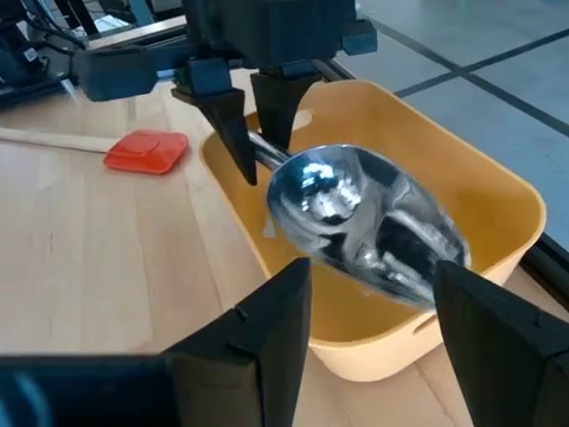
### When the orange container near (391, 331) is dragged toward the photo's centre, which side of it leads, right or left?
left

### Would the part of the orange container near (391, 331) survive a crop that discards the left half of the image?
yes

